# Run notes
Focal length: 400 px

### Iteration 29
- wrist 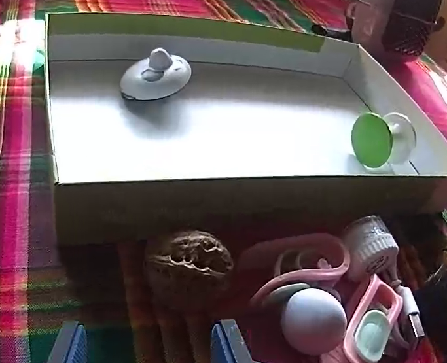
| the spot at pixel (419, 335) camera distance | 14.7 centimeters |

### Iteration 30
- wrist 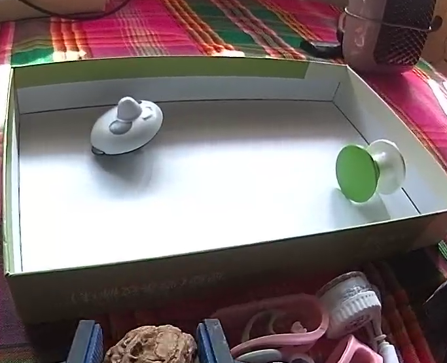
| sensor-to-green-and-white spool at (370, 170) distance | 21.6 centimeters |
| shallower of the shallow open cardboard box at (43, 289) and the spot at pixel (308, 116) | the shallow open cardboard box at (43, 289) |

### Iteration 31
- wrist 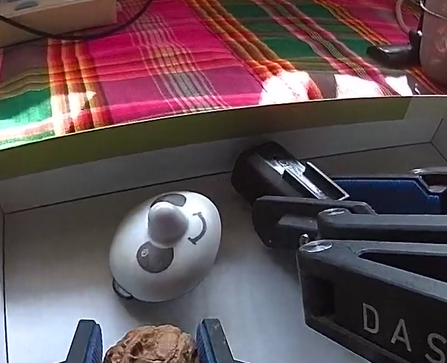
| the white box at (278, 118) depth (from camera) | 17.0 centimeters |
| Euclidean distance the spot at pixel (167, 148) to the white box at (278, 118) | 4.9 centimeters |
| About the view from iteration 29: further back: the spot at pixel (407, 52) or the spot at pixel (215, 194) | the spot at pixel (407, 52) |

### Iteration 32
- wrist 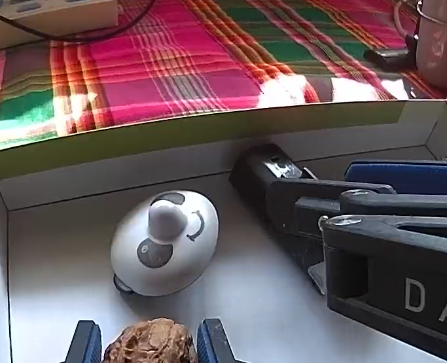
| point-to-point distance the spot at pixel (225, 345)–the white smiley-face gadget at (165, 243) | 4.4 centimeters |

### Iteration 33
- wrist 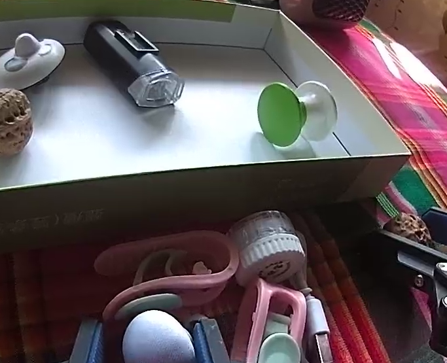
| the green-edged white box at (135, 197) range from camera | 13.1 centimeters |
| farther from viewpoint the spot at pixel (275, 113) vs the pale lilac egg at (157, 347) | the spot at pixel (275, 113) |
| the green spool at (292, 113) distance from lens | 20.0 centimeters |
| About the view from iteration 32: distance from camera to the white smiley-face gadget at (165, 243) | 13.3 centimeters |
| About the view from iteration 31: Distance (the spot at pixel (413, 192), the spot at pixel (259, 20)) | 24.8 centimeters |
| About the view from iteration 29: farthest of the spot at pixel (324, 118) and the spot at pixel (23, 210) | the spot at pixel (324, 118) |
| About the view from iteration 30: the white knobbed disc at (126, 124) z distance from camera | 20.6 centimeters |
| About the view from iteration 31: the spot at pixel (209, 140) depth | 16.5 centimeters |
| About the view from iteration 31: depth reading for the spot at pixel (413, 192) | 13.0 centimeters |
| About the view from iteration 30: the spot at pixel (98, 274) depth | 12.8 centimeters |
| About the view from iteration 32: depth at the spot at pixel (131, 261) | 13.2 centimeters |
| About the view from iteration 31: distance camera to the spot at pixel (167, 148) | 16.0 centimeters |
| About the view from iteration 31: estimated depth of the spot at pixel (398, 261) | 7.2 centimeters |
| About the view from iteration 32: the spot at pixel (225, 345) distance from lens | 10.1 centimeters |
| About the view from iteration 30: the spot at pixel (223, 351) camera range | 9.7 centimeters |
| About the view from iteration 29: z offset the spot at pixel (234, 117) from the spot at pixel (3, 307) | 11.6 centimeters |
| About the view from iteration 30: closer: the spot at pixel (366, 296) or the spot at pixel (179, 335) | the spot at pixel (179, 335) |
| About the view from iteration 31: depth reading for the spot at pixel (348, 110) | 18.1 centimeters |
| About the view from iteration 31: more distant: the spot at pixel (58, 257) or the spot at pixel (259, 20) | the spot at pixel (259, 20) |
